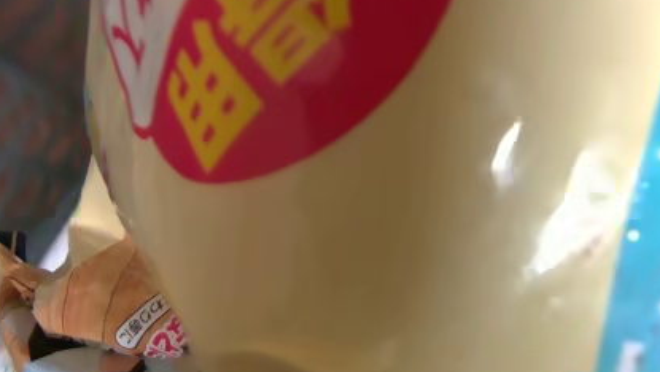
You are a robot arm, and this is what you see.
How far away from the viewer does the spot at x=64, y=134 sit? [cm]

approx. 26.1cm

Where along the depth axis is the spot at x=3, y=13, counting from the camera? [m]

approx. 0.184m

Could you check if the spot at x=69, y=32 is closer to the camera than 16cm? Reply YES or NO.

NO

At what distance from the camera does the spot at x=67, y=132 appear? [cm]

approx. 26.3cm

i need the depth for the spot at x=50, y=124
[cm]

approx. 24.7cm

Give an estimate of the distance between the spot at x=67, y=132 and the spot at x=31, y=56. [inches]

approx. 2.4in

